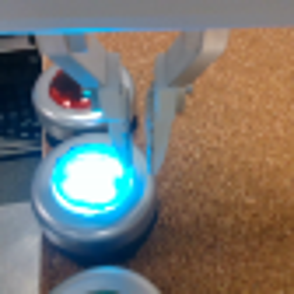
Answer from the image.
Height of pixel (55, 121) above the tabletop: 3.2cm
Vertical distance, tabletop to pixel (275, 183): 0.0cm
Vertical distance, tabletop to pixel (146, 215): 2.9cm
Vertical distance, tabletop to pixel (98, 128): 2.8cm
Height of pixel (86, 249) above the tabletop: 2.4cm
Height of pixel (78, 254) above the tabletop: 1.7cm
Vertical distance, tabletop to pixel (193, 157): 0.0cm
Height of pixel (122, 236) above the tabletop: 2.9cm
